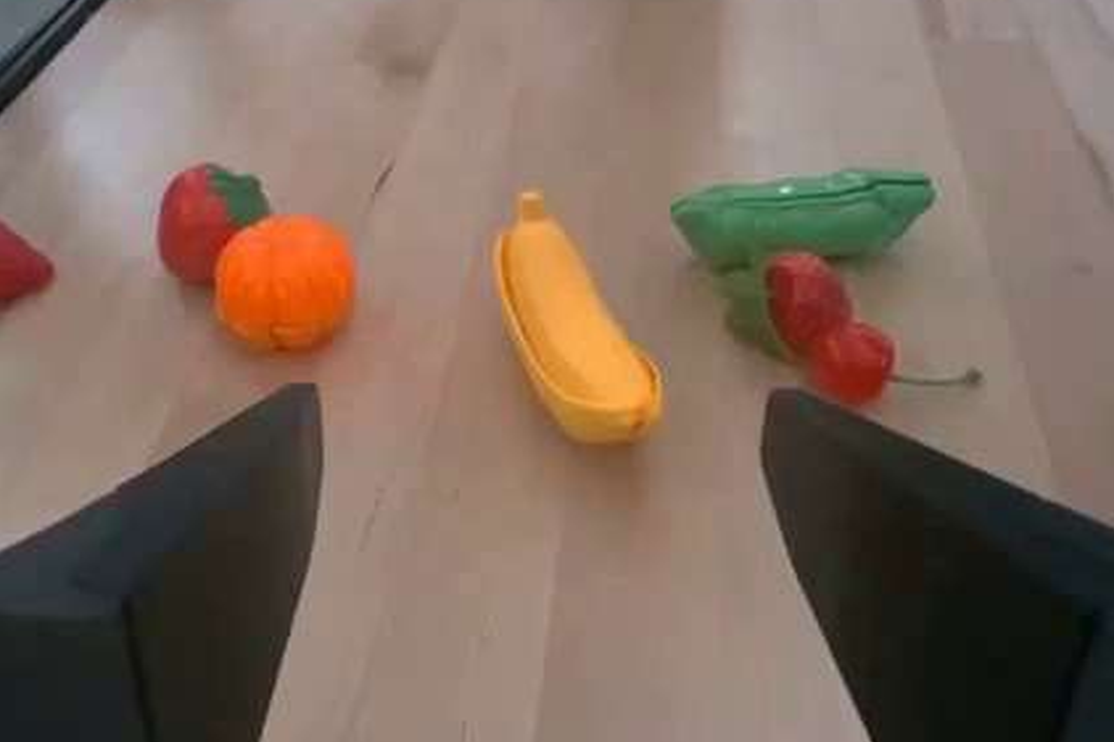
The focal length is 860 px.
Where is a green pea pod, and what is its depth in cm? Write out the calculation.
Position in the image: (838, 215)
Opposite edges: (682, 234), (931, 204)
Size in the image = sqrt((931 - 682)**2 + (234 - 204)**2) = 251 px
Actual size ~ 9.1 cm
Distance = focal length * actual size / size in the image = 860 * 9.1 / 251 = 31.2 cm
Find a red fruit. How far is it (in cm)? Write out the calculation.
Position in the image: (215, 202)
Opposite edges: (164, 261), (239, 175)
Size in the image = sqrt((239 - 164)**2 + (261 - 175)**2) = 114 px
Actual size ~ 4.5 cm
Distance = focal length * actual size / size in the image = 860 * 4.5 / 114 = 33.9 cm
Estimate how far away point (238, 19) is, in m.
0.520
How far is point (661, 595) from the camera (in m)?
0.244
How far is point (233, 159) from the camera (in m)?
0.416
